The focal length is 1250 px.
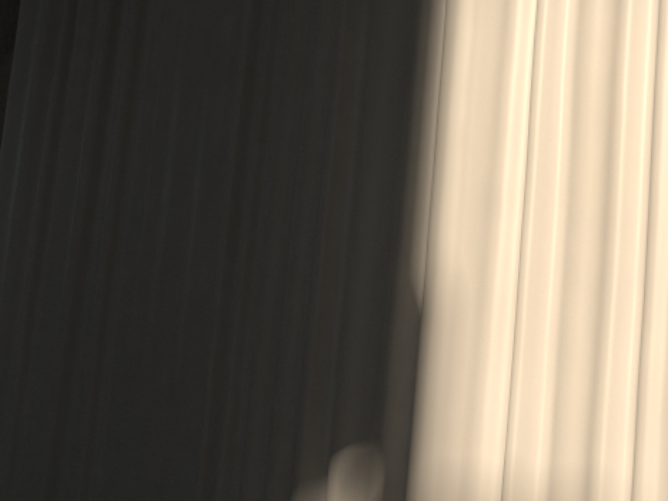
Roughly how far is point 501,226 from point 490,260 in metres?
0.18

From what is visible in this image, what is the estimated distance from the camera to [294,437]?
22.6 ft

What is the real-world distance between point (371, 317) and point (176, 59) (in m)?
2.55

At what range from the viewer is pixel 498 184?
6.29 meters

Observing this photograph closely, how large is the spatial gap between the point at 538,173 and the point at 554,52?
622 mm

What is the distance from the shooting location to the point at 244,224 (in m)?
7.42

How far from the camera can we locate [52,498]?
27.0 feet

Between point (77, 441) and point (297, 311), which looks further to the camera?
point (77, 441)

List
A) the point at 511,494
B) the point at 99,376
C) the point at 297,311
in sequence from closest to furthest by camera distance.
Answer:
1. the point at 511,494
2. the point at 297,311
3. the point at 99,376

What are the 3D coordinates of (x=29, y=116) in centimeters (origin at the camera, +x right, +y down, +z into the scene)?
(-222, -97, 923)

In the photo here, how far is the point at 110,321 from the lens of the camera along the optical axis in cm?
819

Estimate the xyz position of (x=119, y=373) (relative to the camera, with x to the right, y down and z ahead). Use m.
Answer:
(-1.38, 0.79, 8.03)

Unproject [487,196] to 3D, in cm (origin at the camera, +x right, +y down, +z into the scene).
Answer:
(77, -27, 634)

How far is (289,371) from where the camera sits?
699cm

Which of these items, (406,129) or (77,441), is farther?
(77,441)

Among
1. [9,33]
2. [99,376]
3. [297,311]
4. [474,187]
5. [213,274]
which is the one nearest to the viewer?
[474,187]

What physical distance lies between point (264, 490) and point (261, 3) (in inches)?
117

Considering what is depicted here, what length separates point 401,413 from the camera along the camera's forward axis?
645 centimetres

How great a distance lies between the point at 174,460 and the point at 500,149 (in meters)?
2.76

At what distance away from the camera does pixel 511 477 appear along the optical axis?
5.80 metres

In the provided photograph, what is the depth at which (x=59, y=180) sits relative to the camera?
8804mm

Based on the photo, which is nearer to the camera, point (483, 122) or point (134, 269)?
point (483, 122)

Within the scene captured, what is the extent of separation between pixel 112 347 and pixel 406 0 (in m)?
2.95
